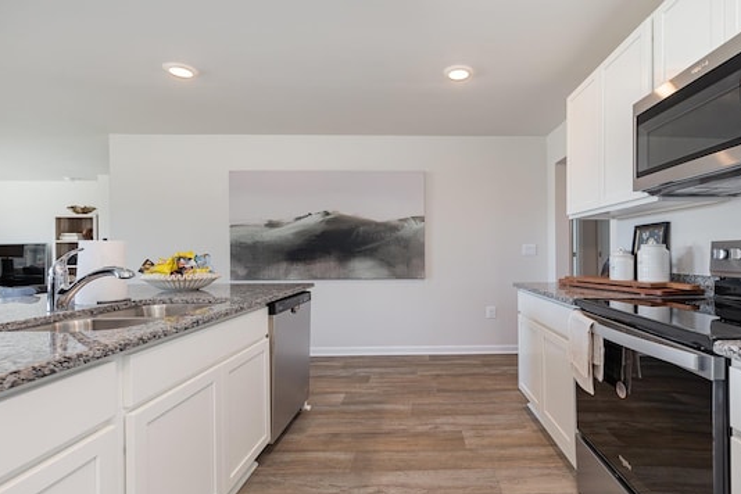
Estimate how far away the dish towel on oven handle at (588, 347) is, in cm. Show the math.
Edge pixels: (585, 314), (587, 392)
True span ≈ 29.7 cm
Span in pixels = sqrt((587 - 585)^2 + (392 - 314)^2) = 78 px
Focal length ≈ 390 px
Distance from the camera = focal length * true span / span in pixels = 390 * 29.7 / 78 = 148.5 cm
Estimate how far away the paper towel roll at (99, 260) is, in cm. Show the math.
Edge pixels: (94, 240), (94, 305)
True span ≈ 26.9 cm
Span in pixels = 305 - 240 = 65 px
Distance from the camera = focal length * true span / span in pixels = 390 * 26.9 / 65 = 161.4 cm
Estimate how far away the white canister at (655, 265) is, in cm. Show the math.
Edge pixels: (653, 242), (653, 283)
True span ≈ 20.2 cm
Span in pixels = 283 - 242 = 41 px
Distance from the camera = focal length * true span / span in pixels = 390 * 20.2 / 41 = 192.1 cm
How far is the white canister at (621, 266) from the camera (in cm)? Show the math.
Edge pixels: (621, 248), (621, 280)
True span ≈ 17.5 cm
Span in pixels = 280 - 248 = 32 px
Distance from the camera = focal length * true span / span in pixels = 390 * 17.5 / 32 = 213.3 cm
